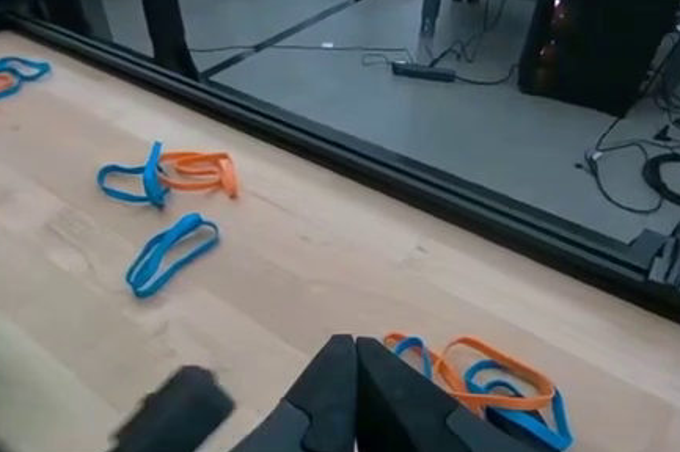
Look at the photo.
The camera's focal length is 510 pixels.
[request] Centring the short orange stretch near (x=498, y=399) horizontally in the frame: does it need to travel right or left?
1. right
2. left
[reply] 2.
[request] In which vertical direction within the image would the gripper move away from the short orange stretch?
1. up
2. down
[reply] 1.
